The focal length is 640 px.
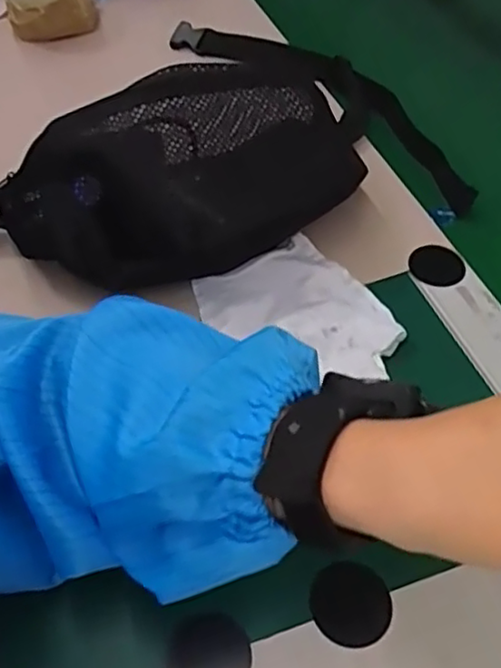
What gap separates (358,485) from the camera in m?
0.215

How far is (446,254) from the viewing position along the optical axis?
45.8 cm

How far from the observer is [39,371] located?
0.303 m

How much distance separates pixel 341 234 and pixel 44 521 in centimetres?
29.5

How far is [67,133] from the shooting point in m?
0.416

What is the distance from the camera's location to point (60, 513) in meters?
0.281

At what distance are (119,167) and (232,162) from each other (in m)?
0.096

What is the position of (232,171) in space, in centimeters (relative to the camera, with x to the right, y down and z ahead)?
(-1.3, -12.1, 47.2)

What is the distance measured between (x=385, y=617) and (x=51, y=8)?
0.636 m

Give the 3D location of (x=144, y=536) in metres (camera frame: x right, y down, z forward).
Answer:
(-0.042, 0.081, 0.264)

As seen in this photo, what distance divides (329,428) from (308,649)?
5.45 inches

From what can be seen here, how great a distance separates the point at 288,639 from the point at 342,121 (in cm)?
39.4

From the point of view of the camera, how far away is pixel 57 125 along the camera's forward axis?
0.420 m

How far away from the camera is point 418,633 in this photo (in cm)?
30.5

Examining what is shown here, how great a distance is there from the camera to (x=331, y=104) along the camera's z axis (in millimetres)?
521

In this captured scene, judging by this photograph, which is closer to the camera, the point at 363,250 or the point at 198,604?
the point at 198,604

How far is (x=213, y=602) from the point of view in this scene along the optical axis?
1.049ft

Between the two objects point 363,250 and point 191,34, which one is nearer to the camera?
point 363,250

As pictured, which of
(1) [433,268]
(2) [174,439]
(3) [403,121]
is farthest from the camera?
(3) [403,121]

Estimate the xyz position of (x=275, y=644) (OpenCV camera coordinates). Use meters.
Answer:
(0.011, 0.143, 0.311)

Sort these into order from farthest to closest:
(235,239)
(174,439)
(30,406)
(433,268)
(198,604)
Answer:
(433,268)
(235,239)
(198,604)
(30,406)
(174,439)

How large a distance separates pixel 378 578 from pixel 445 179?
30.0 centimetres

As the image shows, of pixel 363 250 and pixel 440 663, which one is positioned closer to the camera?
pixel 440 663
